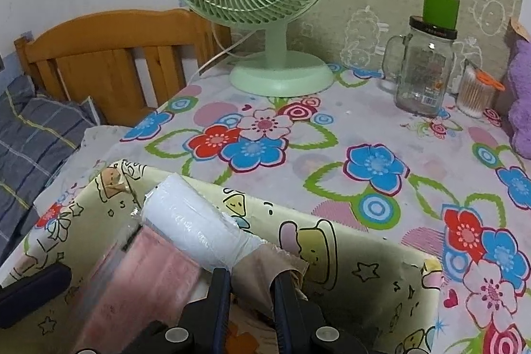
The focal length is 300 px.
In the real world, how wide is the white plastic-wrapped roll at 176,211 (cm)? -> roughly 2.6 centimeters
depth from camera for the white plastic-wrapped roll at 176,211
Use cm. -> I'd say 13.8 centimeters.
